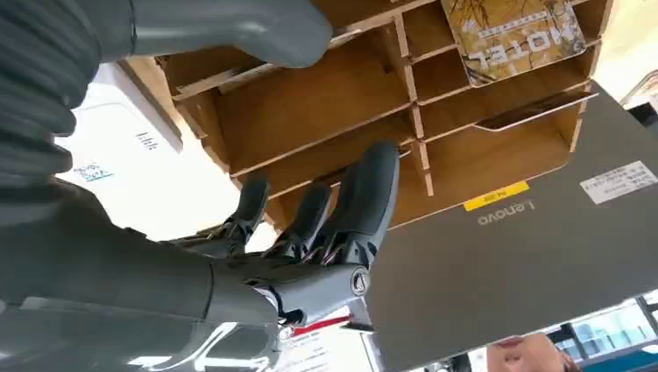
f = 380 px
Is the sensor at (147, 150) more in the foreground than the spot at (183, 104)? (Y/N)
N.

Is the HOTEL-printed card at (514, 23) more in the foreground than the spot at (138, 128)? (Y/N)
Y.

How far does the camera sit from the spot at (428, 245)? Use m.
I'd estimate 0.43 meters.

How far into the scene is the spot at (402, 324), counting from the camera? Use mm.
Depth: 396 millimeters.

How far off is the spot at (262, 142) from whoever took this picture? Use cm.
Maybe 21 centimeters.

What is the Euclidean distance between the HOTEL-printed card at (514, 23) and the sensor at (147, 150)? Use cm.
They're about 25 centimeters apart.

